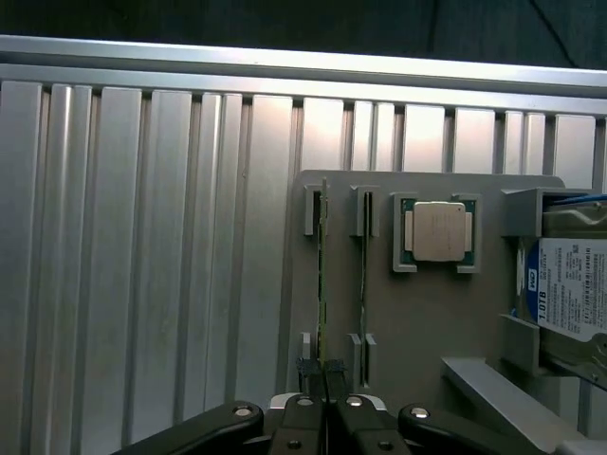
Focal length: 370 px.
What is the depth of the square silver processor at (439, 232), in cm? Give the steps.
Physical span ≈ 4.3 cm
Opposite edges: (439, 202), (439, 261)
Span in the image = 261 - 202 = 59 px
Distance = focal length · physical span / span in the image = 370 · 4.3 / 59 = 27.0 cm
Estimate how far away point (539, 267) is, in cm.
25.1
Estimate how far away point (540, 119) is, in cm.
29.2
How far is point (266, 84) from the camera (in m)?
0.292
